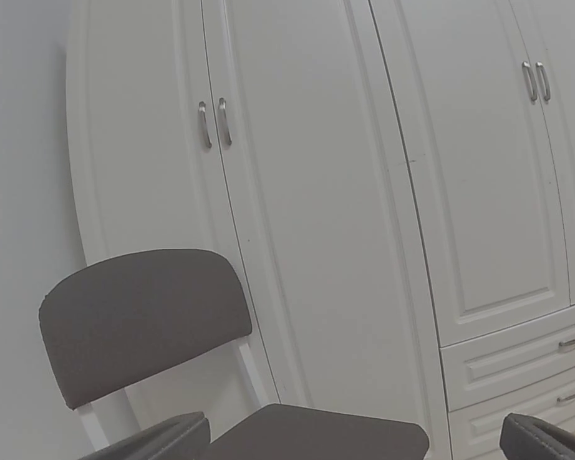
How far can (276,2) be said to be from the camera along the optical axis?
0.71 meters

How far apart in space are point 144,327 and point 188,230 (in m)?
0.26

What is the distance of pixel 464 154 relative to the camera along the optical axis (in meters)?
0.67

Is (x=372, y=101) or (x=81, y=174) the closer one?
(x=372, y=101)

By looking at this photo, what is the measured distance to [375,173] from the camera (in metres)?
0.69

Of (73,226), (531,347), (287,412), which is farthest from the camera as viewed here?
(73,226)

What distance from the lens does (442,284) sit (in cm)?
67.2

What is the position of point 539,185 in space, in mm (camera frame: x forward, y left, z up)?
(646, -611, 126)

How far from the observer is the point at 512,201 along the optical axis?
654 mm

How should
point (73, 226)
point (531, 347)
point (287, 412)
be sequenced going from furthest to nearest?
point (73, 226) → point (531, 347) → point (287, 412)

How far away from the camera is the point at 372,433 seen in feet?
1.47

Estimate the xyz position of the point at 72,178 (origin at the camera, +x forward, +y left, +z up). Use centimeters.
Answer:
(75.9, 54.3, 13.4)

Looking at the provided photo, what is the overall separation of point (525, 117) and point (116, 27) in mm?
1065

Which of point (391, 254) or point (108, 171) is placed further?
point (108, 171)

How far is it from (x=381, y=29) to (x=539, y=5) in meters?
0.50

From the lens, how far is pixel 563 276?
638 mm

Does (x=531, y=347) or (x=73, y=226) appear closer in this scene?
(x=531, y=347)

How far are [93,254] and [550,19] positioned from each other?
1364mm

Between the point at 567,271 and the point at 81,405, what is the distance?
1.08 metres

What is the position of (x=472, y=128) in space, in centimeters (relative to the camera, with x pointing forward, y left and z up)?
(66.3, -42.1, 24.9)

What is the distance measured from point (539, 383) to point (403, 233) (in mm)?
582

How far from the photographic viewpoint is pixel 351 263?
0.69 meters

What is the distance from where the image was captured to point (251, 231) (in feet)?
2.34
